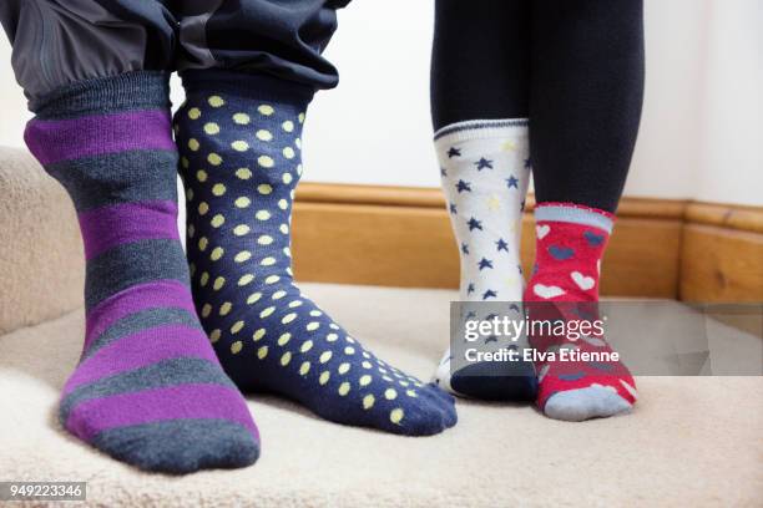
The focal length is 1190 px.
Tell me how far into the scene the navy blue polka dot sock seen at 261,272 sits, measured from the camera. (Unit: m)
About 0.888 meters
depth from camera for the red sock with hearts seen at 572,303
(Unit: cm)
About 93.1 centimeters
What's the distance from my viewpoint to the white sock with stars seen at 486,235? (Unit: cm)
About 96.8 centimeters
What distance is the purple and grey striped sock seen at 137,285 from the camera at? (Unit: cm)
About 83.2 centimeters
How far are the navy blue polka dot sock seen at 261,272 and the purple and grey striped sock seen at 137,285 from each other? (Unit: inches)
About 3.9 inches
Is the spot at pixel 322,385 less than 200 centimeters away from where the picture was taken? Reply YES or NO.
YES
